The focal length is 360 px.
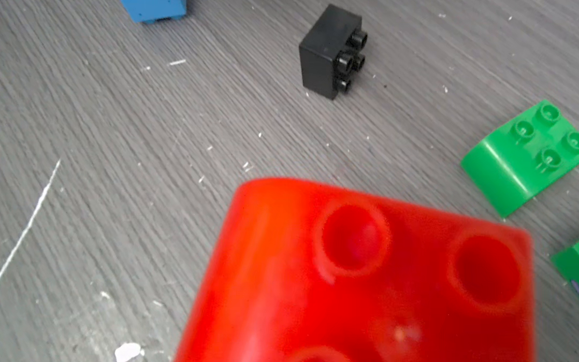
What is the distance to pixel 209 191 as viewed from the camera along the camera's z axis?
7.23 inches

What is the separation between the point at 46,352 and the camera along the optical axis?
0.168m

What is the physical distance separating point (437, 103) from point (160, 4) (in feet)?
0.553

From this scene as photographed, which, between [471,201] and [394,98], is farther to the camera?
[394,98]

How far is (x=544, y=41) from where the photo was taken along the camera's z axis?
19.0 cm

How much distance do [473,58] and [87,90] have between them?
0.221 m

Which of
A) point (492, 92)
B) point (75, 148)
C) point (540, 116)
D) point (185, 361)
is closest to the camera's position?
point (185, 361)

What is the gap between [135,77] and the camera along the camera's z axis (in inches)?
8.56

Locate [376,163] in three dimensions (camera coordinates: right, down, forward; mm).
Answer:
(44, -8, 176)

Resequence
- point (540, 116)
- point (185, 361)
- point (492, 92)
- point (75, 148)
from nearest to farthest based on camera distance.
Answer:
point (185, 361) → point (540, 116) → point (492, 92) → point (75, 148)

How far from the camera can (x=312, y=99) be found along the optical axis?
7.71 inches

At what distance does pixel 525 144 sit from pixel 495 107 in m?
0.038

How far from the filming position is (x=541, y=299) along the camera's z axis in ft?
0.468

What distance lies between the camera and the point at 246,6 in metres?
0.229

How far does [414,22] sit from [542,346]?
0.557ft

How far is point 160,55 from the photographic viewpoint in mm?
221

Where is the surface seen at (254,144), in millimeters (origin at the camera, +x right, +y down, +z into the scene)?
(-17, -18, 190)

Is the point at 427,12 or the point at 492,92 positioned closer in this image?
the point at 492,92

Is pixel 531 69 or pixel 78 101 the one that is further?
pixel 78 101

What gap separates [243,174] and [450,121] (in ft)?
0.360

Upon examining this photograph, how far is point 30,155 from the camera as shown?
206 millimetres

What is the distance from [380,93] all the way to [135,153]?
0.431 feet

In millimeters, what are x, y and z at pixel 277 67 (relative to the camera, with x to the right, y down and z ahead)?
(-6, -61, 207)
